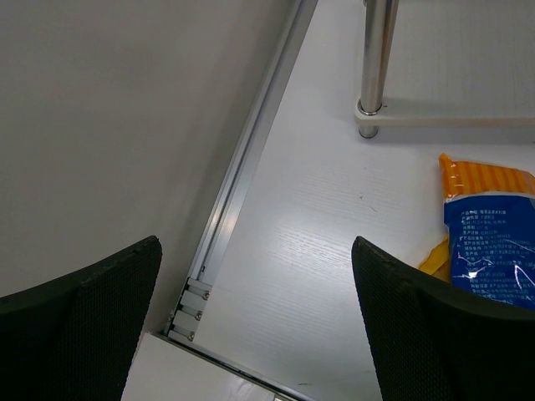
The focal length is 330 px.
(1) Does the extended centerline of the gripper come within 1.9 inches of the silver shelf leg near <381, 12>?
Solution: No
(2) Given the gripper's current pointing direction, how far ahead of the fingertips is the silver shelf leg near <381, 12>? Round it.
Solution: Roughly 0.20 metres.
